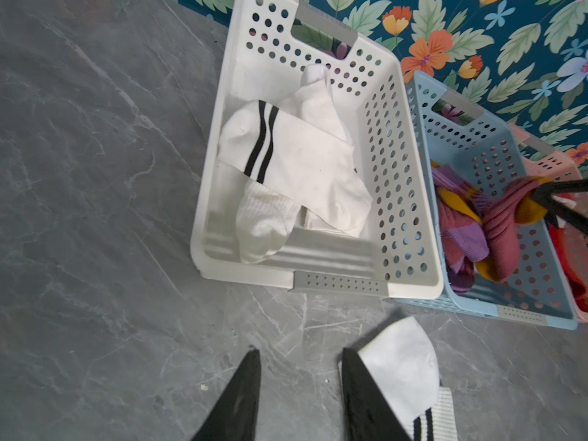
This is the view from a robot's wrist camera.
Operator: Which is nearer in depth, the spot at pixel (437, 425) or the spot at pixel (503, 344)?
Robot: spot at pixel (437, 425)
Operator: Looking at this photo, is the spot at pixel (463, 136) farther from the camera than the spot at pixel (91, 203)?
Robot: Yep
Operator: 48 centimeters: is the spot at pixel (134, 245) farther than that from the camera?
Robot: Nope
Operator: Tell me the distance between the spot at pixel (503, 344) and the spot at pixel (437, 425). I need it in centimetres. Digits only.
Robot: 16.8
